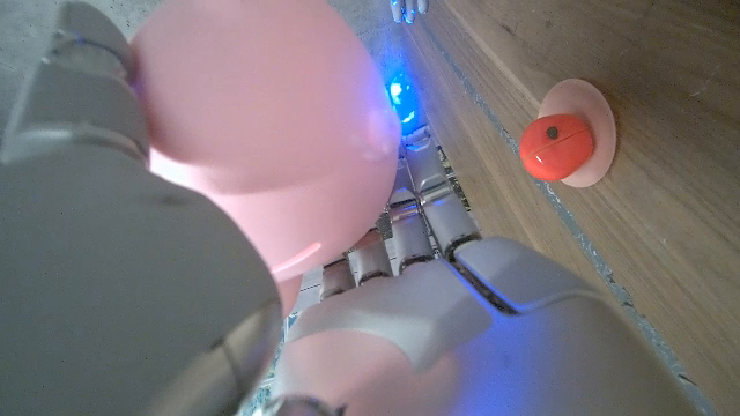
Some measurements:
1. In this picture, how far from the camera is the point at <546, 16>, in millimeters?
262 mm
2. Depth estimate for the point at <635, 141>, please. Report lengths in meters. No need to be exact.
0.21 m
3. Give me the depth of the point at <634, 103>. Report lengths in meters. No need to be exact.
0.20 m
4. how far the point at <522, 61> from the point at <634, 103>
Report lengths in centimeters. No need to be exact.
15 cm
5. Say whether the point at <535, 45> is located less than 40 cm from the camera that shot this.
yes
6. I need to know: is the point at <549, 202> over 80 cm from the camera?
no
